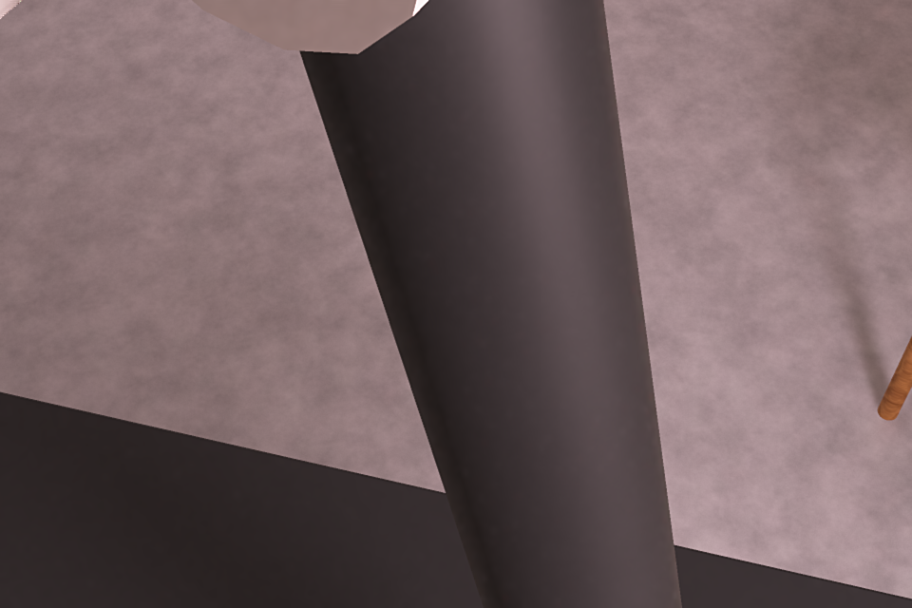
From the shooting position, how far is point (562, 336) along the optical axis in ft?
0.98

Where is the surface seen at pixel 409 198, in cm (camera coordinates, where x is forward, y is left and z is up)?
(26.9, 0.9, 2.0)

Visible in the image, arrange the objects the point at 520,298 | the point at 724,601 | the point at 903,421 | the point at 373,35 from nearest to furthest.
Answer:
the point at 373,35 → the point at 520,298 → the point at 724,601 → the point at 903,421

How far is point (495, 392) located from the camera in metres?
0.31

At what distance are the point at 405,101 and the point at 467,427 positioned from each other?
100mm

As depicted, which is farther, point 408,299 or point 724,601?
point 724,601

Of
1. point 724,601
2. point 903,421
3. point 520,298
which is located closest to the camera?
point 520,298

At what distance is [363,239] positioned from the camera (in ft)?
0.97

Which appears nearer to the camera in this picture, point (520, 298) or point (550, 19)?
point (550, 19)

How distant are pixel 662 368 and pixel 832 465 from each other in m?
0.27

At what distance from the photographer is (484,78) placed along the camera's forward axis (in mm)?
246

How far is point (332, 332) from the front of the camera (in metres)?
2.01

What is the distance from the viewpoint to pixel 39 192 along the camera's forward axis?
2163 mm

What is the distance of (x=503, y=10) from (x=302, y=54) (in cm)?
4.3

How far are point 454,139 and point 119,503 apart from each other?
621mm

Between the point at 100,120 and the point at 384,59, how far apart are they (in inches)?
82.76

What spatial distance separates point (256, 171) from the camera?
2188 millimetres

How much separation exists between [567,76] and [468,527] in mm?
150

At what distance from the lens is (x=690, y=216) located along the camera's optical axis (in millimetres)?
2136

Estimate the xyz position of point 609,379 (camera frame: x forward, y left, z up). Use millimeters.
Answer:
(318, -35, -17)

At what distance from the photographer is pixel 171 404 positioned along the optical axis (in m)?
1.94

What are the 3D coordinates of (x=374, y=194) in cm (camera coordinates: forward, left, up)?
(27.3, 1.6, 2.2)
